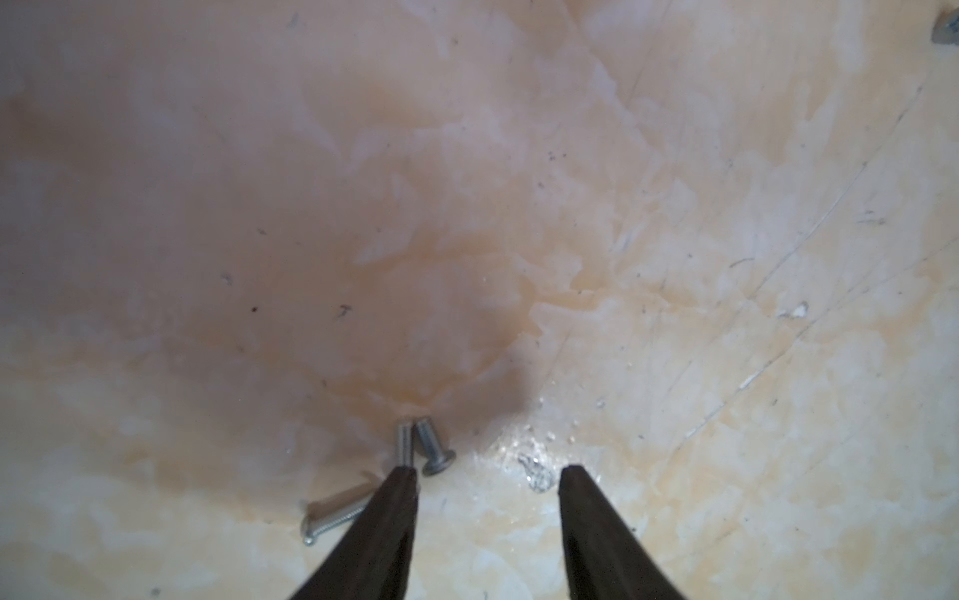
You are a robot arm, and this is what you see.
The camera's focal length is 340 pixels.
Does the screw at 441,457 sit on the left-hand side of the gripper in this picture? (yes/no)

Yes

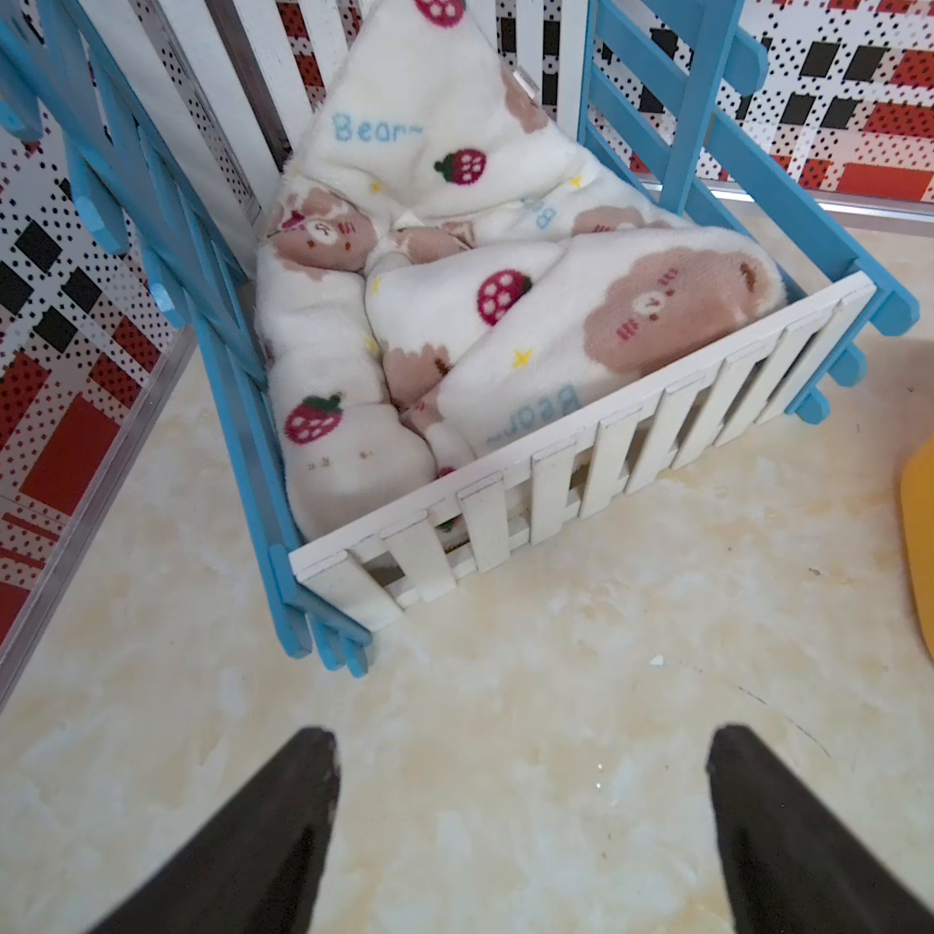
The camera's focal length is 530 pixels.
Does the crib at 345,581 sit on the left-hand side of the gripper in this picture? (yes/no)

Yes

